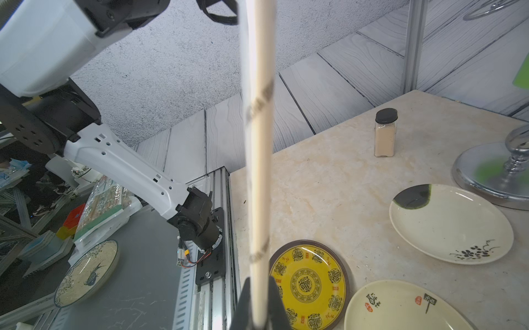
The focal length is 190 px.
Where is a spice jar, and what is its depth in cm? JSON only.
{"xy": [386, 116], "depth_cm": 41.5}
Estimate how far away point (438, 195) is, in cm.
35.2
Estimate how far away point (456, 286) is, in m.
0.266
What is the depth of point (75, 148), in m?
0.276
